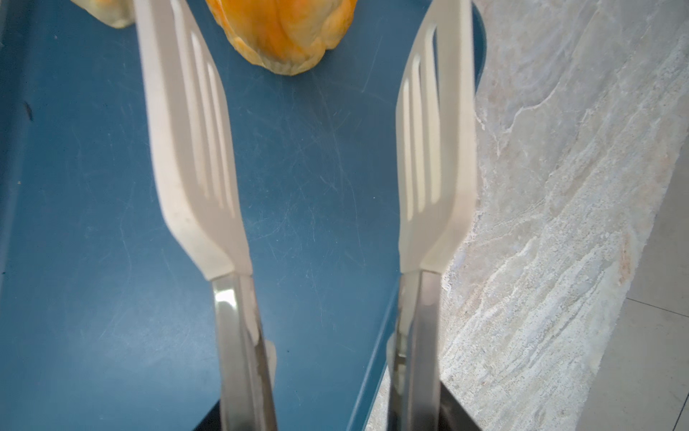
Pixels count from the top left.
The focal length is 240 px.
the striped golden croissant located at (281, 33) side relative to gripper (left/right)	Left
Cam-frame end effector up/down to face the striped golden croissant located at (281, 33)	Up
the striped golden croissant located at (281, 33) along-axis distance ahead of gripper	0.089 meters
